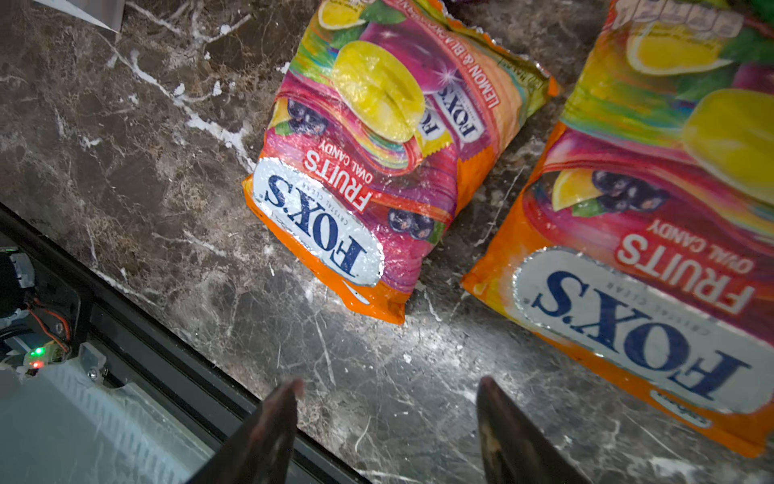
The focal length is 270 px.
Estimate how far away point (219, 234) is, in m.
0.209
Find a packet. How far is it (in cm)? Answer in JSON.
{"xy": [404, 101], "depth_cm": 12.3}
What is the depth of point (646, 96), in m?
0.104
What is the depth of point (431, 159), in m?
0.124
